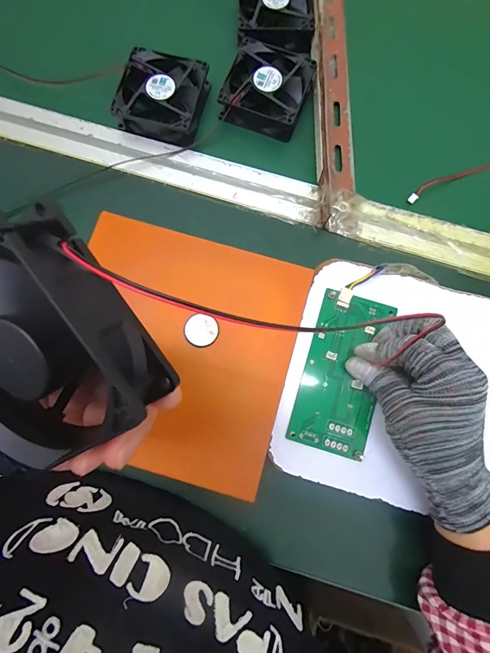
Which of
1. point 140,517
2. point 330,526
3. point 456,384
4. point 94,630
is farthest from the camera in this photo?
point 330,526

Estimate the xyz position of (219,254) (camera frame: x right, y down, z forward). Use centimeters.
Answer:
(-2.4, -6.6, 31.6)

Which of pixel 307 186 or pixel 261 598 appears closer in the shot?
pixel 261 598

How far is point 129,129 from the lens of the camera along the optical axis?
13.94 inches

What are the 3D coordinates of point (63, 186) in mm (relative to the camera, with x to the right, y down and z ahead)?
(-177, -137, 332)

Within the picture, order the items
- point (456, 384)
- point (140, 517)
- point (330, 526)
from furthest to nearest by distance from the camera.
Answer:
point (330, 526), point (140, 517), point (456, 384)

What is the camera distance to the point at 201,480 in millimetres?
269

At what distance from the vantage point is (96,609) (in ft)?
0.623

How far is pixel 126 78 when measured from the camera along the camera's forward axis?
34.1 centimetres

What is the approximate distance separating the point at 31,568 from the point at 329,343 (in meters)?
0.251

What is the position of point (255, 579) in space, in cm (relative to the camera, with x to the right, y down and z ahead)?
(0.7, 17.9, 24.0)

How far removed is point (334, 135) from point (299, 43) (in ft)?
0.410

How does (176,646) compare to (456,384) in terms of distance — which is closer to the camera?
(176,646)

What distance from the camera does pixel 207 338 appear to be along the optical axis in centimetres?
29.0

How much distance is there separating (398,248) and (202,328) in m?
0.206

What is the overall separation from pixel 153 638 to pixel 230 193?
342mm

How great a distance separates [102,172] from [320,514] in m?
0.393

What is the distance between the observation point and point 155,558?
22.0cm

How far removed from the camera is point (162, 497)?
27.9cm

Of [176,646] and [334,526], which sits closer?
[176,646]

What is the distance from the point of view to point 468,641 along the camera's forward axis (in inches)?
9.10

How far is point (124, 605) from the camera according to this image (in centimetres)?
19.5

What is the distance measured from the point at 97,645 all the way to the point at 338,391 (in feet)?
0.732
